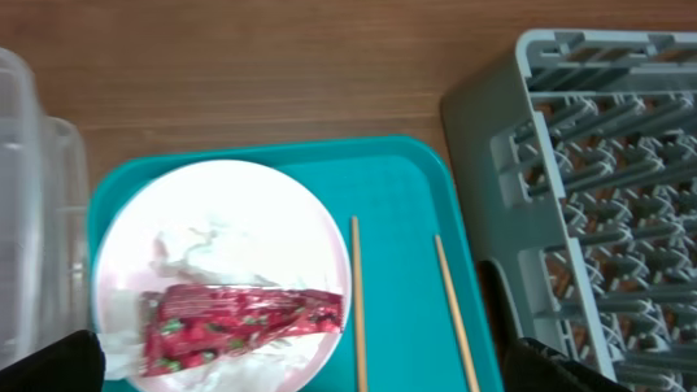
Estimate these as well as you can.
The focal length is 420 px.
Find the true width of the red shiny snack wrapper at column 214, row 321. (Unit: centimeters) 4.5 centimeters
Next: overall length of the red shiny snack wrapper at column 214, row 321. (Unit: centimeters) 12.1 centimeters
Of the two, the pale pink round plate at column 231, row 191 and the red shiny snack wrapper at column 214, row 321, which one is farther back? The pale pink round plate
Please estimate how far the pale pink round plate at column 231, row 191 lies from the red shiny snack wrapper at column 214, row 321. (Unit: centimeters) 11.0 centimeters
